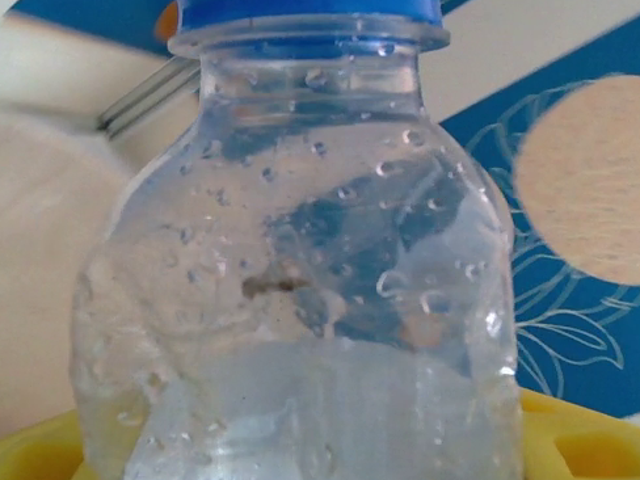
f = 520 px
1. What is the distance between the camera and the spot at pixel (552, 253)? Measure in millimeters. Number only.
620
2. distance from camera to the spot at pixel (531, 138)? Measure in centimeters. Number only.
60.7
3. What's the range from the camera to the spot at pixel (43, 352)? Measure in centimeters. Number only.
27.2
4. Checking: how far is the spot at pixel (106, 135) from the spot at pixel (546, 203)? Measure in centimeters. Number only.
61.2
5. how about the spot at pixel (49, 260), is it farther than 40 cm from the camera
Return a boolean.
false
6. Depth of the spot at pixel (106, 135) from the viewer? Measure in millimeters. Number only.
754
